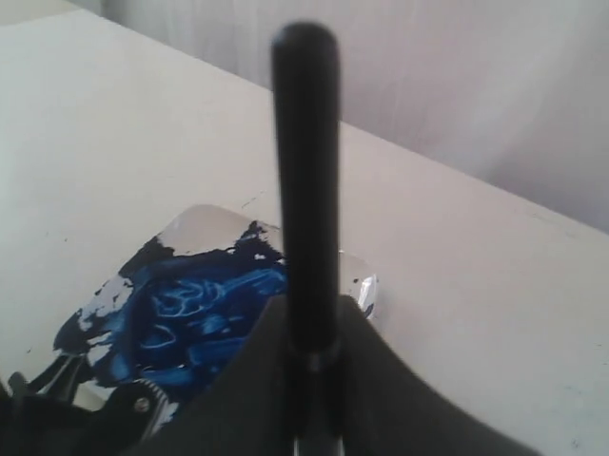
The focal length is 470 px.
Input: How far off is point (x=113, y=402) from whoever took this picture in centimeters?
Output: 24.6
Input: Which lies at the greater depth: point (x=487, y=25) or point (x=213, y=251)?
Output: point (x=487, y=25)
Input: am i right that point (x=562, y=427) is further from camera than point (x=42, y=218)
Output: No
Input: What's the camera depth reading for point (x=293, y=421) in centimeters?
Output: 9.9
